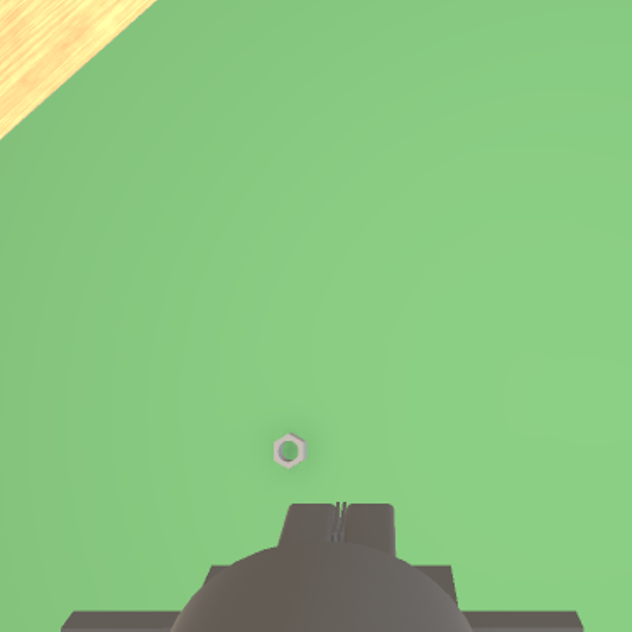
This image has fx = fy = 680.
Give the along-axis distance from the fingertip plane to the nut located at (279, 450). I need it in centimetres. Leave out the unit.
4.7

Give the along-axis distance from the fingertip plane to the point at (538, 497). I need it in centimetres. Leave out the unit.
3.7

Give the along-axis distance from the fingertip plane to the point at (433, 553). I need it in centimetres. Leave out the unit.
3.6

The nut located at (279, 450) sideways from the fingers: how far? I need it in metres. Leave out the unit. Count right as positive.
-0.023

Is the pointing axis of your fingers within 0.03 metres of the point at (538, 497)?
No

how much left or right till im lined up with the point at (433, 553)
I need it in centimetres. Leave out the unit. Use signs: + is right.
2.6

